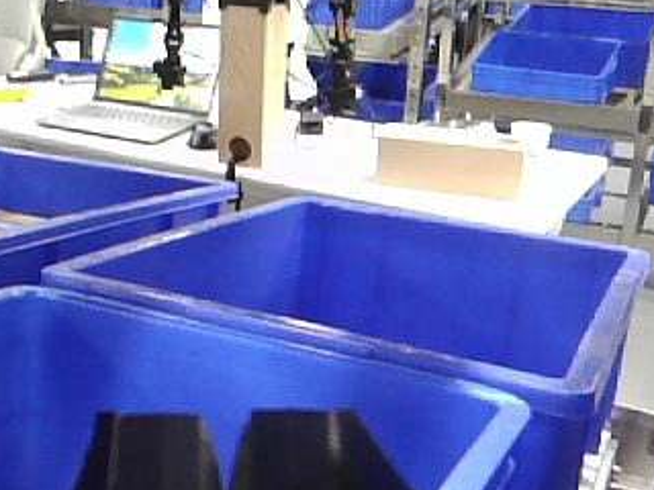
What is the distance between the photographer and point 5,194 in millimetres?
1144

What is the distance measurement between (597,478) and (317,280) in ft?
1.021

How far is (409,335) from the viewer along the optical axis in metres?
0.996

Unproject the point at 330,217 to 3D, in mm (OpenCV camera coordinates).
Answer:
(3, -28, 1023)

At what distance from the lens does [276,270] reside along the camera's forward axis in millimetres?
968

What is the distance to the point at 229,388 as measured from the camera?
570 mm

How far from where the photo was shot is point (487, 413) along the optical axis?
513mm

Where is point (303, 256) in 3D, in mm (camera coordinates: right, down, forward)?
(-24, 11, 1026)

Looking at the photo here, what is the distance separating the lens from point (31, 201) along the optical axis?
1.132m

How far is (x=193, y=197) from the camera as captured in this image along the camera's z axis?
3.271 ft

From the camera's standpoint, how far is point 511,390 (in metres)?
0.528

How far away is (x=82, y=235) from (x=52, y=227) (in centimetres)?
4.9

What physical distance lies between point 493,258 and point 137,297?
0.442 meters

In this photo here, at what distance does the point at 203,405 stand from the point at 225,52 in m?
1.236

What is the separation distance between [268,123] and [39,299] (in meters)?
1.198

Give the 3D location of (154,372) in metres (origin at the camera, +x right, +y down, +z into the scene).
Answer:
(-0.101, 0.075, 0.586)

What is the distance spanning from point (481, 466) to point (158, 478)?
0.349 m

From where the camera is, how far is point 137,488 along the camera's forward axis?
10.1 cm
